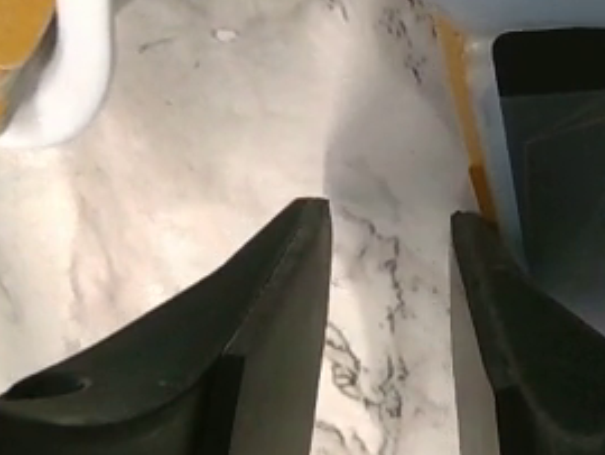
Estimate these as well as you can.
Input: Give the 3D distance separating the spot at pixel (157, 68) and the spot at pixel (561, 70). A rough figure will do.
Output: 7 cm
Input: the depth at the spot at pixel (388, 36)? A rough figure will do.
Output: 13 cm
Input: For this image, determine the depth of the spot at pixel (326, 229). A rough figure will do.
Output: 15 cm
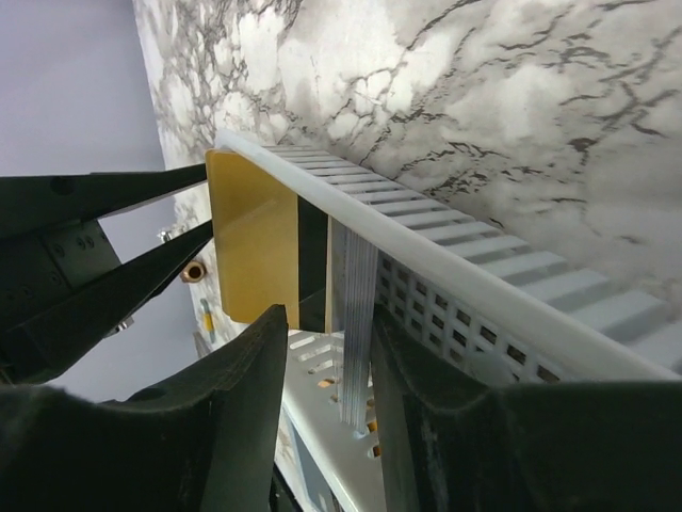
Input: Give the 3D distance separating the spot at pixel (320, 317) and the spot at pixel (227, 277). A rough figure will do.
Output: 5 cm
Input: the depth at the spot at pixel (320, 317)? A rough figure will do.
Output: 20 cm
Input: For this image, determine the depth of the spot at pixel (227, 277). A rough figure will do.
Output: 19 cm
